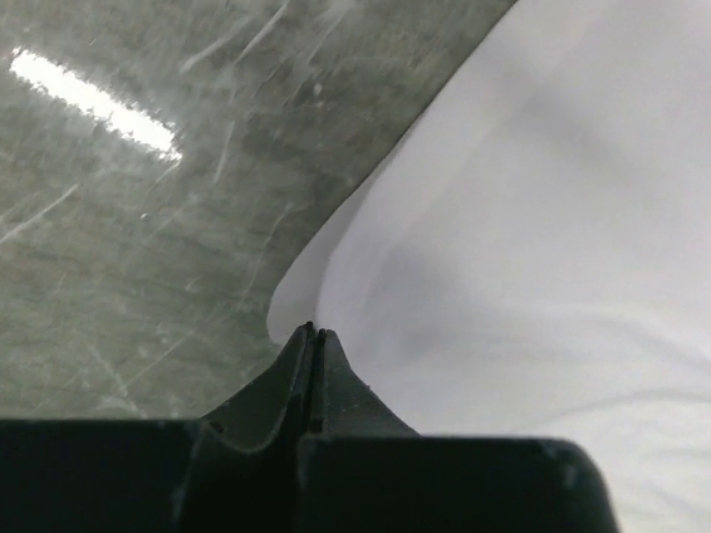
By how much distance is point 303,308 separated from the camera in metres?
0.18

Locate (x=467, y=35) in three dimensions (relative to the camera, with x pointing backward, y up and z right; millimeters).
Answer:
(-151, 69, 34)

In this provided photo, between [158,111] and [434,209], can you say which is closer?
[158,111]

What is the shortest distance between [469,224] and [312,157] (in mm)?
62

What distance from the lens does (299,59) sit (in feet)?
0.47

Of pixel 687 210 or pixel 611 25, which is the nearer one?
pixel 611 25

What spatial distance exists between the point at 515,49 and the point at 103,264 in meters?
0.15

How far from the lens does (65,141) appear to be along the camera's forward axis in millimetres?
143

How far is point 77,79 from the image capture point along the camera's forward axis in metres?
0.14

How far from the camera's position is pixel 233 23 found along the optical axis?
5.39 inches

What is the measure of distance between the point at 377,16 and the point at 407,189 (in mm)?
54

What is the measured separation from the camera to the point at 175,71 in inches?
5.51

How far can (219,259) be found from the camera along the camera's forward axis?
170mm

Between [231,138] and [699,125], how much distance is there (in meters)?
0.16

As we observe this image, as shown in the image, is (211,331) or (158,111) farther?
(211,331)

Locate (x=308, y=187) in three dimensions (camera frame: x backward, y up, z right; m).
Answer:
(-0.164, 0.026, -0.016)

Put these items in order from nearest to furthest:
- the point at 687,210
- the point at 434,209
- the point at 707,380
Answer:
the point at 434,209, the point at 687,210, the point at 707,380

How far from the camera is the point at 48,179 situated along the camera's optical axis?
14.7 cm

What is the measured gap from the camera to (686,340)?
8.98 inches

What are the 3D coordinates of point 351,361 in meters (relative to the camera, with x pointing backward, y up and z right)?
(-0.198, -0.038, -0.002)

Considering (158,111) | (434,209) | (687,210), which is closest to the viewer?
(158,111)

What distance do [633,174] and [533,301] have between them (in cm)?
5.9

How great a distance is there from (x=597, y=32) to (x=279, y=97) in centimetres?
10.1
